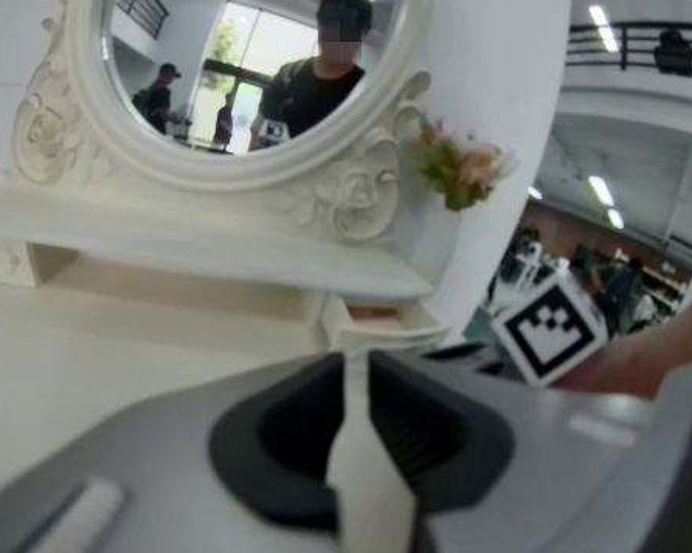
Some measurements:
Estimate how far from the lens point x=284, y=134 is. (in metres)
From where the picture was taken, point x=284, y=134 is about 0.290 metres away.
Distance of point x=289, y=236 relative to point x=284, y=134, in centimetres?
The segment joining point x=284, y=134 and point x=289, y=236 has a length of 15.7 centimetres.
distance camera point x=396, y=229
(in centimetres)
Looking through the camera, point x=396, y=229 is about 45.0 centimetres away.
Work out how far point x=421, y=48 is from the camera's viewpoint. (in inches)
The range from the camera to point x=421, y=48 is 9.9 inches.
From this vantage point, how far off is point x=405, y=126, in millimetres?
Measured from the camera, point x=405, y=126 is 320 millimetres away.
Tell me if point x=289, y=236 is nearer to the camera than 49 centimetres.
yes
